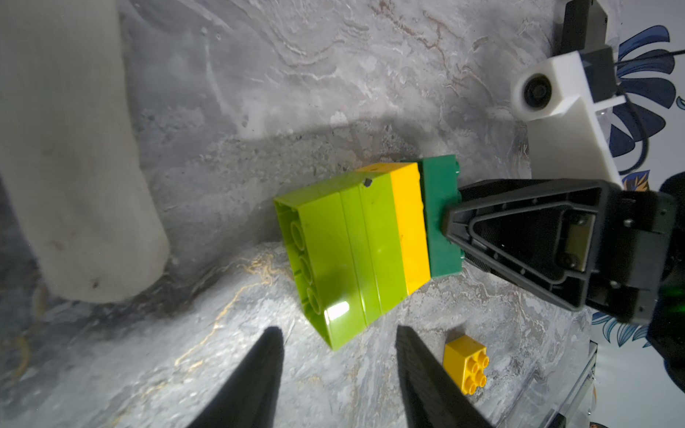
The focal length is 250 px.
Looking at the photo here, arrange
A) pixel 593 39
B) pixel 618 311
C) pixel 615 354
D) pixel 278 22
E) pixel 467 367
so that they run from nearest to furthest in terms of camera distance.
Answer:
pixel 278 22
pixel 618 311
pixel 467 367
pixel 593 39
pixel 615 354

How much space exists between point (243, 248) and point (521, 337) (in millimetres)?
349

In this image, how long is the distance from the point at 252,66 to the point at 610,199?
0.615ft

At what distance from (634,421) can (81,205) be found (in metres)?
0.901

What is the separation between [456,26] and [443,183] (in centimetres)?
11.8

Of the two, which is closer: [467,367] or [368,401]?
[368,401]

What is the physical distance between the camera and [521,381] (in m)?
0.323

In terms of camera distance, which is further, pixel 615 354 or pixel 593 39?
pixel 615 354

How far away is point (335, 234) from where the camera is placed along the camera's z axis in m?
0.102

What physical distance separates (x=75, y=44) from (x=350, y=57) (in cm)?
10.7

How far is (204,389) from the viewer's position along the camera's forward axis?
114 millimetres

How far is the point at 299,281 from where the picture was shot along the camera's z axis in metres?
0.119

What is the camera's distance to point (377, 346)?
0.171m

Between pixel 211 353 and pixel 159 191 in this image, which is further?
pixel 211 353

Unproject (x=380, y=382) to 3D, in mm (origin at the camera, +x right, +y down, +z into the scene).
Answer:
(27, 110, 178)

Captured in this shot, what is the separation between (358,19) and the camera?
12.8 centimetres

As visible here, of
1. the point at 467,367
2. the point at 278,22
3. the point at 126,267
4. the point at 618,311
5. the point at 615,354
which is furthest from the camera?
the point at 615,354

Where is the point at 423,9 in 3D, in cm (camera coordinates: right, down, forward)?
(5.1, -12.2, 15.1)

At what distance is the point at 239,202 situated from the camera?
0.360 ft

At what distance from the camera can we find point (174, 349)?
0.344 feet

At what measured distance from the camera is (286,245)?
0.121 meters

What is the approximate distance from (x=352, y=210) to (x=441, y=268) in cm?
6.9

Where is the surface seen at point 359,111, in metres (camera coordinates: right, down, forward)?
(0.010, -0.055, 0.137)
